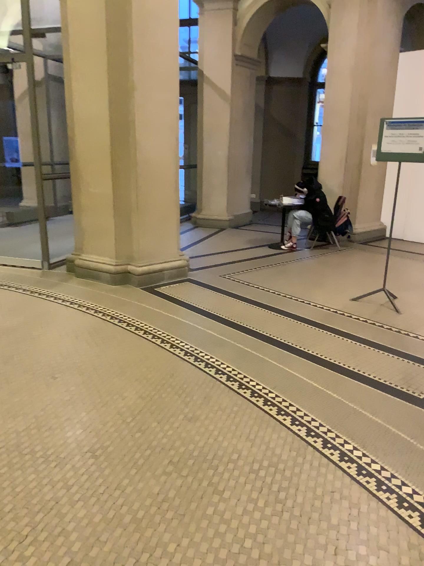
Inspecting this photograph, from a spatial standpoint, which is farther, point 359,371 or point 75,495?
point 359,371

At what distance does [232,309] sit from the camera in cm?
454

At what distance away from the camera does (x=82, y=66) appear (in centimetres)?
490

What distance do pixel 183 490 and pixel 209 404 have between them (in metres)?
0.76

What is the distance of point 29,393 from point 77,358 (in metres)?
0.54

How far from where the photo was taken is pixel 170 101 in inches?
196

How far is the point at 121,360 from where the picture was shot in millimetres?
3428

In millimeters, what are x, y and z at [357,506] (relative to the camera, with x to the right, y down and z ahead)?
(645, 1008, 2062)

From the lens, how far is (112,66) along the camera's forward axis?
482 centimetres

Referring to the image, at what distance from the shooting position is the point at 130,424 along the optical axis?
2.63 meters

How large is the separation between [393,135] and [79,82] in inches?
127

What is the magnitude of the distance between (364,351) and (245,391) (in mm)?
1155

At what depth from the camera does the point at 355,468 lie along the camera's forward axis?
2.30 meters

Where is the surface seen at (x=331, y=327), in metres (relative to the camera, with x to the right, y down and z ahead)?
(1.05, 0.44, 4.11)

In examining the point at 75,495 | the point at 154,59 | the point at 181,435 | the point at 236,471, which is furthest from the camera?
the point at 154,59

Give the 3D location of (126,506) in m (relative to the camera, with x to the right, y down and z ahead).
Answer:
(-0.37, 0.99, 2.03)

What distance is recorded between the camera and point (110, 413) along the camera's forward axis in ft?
8.98

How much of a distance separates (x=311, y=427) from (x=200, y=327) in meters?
1.64

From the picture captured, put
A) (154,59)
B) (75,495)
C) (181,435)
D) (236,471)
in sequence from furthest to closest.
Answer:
(154,59)
(181,435)
(236,471)
(75,495)

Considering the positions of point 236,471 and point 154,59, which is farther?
point 154,59

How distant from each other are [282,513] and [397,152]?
360 cm

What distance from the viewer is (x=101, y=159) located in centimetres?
495
